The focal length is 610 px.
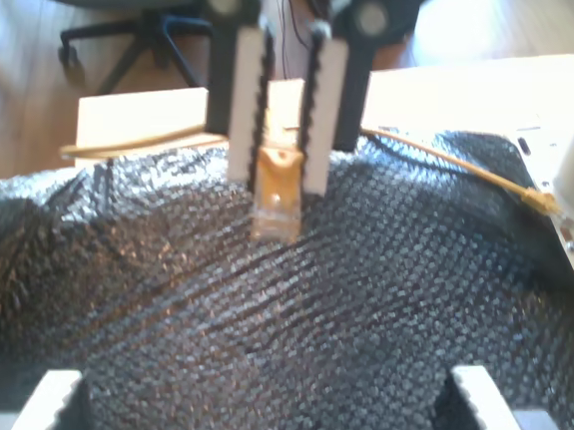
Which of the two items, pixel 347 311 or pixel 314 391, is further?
pixel 347 311

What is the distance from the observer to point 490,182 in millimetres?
540

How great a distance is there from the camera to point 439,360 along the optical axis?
439 millimetres

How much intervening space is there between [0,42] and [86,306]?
5.636 ft

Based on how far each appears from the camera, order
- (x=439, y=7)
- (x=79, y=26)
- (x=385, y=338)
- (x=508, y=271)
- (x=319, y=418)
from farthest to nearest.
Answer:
(x=439, y=7) > (x=79, y=26) > (x=508, y=271) > (x=385, y=338) > (x=319, y=418)

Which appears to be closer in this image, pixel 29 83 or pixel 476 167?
pixel 476 167

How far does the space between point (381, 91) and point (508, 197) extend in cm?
22.7

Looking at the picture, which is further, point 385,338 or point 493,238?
point 493,238

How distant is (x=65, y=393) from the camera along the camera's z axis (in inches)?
4.60

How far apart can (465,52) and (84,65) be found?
115.4 cm

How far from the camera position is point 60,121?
5.586 ft

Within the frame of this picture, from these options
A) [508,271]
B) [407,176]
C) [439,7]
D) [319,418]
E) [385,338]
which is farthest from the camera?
[439,7]

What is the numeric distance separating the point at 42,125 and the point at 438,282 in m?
1.485

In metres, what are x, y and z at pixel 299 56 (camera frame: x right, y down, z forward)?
(0.039, -0.475, 1.836)

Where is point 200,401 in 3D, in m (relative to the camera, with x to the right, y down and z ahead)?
(-0.060, 0.128, 0.416)

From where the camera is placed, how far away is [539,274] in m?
0.487

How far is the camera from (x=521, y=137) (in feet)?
2.159

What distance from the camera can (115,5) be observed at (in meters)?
1.286

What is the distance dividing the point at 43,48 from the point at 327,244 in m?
1.674

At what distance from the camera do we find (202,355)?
435 mm

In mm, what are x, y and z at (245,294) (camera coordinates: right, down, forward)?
(-32, 61, 462)

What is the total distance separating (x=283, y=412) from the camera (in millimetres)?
413

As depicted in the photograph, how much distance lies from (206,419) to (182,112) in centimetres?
38.7
